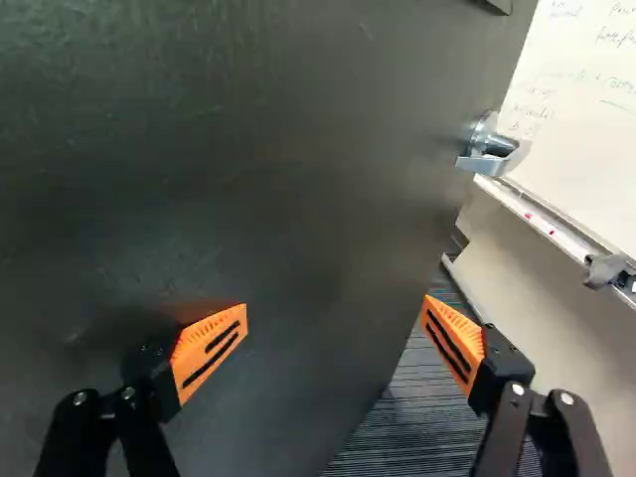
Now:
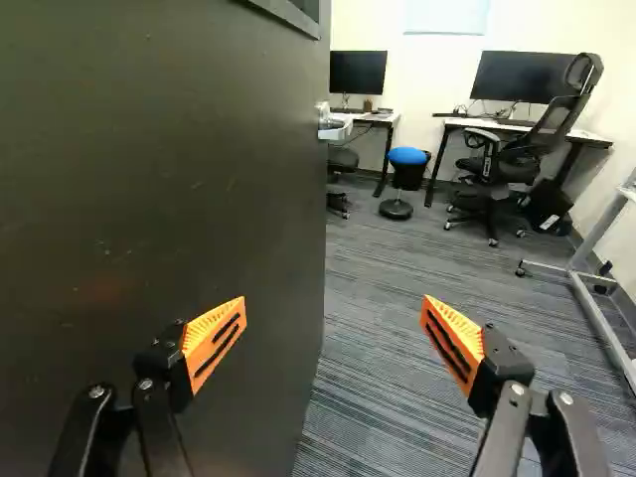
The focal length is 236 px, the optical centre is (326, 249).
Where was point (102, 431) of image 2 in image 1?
on the gripper
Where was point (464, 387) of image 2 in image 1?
on the gripper
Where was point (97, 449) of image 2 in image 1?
on the gripper
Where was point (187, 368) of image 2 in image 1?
on the gripper
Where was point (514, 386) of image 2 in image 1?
on the gripper
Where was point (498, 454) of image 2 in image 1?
on the gripper
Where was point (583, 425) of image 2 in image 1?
on the gripper
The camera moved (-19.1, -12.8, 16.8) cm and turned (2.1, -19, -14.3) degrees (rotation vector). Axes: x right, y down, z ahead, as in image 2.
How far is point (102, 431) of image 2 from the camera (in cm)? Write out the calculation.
In image 1: it moves with the camera, so can't triangulate
Depth ≈ 9.2 cm
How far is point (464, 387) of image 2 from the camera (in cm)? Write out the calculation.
In image 1: it moves with the camera, so can't triangulate
Depth ≈ 12.4 cm
